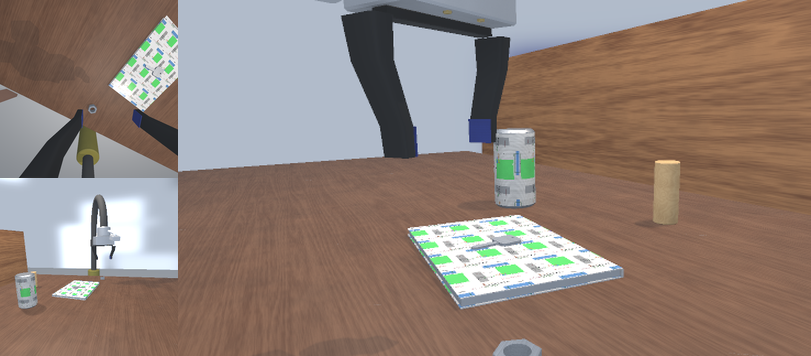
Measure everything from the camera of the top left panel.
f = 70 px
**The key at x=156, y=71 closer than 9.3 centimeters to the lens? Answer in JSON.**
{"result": false}

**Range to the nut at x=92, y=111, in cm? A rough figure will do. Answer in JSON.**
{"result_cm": 25}

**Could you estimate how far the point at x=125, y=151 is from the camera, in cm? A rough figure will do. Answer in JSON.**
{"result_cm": 135}

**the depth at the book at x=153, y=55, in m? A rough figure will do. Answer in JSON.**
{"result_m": 0.21}

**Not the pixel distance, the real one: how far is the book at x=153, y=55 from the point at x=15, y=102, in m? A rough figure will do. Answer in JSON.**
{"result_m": 1.57}

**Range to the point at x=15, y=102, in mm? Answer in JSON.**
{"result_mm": 1080}

